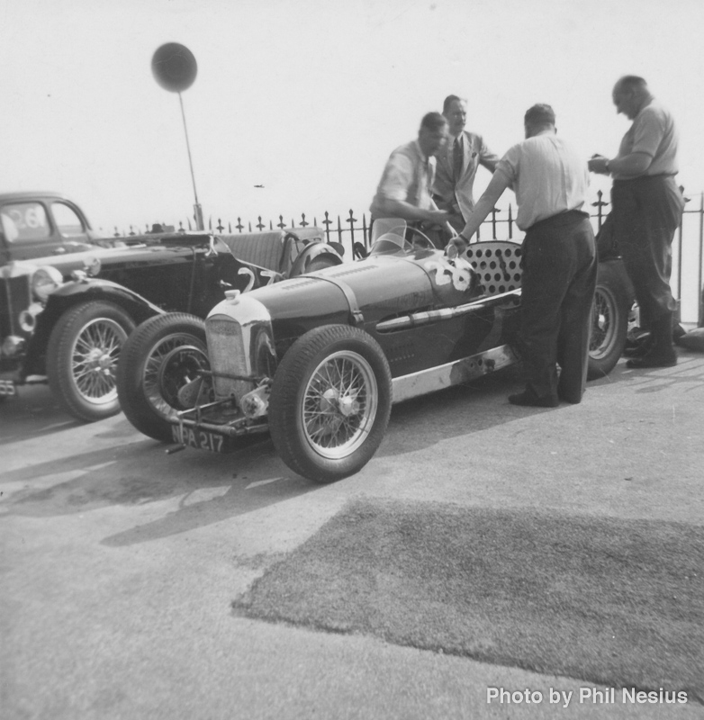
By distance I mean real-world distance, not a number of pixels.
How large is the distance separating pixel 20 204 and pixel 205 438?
14.1 feet

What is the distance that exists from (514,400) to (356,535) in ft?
8.08

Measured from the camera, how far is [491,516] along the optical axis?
10.5 feet

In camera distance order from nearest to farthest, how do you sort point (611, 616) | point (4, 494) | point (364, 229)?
point (611, 616) < point (4, 494) < point (364, 229)

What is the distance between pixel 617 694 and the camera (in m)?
2.04

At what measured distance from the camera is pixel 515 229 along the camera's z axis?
31.2 ft

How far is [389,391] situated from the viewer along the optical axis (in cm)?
413

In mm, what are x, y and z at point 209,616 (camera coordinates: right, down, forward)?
(-512, 922, 2574)

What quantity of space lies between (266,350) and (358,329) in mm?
556

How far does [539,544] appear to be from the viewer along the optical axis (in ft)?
9.50

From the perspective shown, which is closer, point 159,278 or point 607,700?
point 607,700

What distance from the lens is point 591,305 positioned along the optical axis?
200 inches

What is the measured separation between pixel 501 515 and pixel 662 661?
3.64ft

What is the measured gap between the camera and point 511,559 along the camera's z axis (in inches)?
110

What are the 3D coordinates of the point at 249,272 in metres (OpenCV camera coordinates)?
(-1.00, -0.86, 7.05)

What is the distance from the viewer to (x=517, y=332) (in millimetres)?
5348

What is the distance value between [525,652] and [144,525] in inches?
78.2

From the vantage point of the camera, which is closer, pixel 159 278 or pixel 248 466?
pixel 248 466

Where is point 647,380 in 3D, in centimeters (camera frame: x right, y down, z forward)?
(237, 16, 575)

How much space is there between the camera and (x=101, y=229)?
7.79m

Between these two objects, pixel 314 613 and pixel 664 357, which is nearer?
pixel 314 613

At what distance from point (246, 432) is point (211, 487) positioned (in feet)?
1.25

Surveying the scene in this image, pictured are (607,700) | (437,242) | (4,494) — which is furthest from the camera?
(437,242)
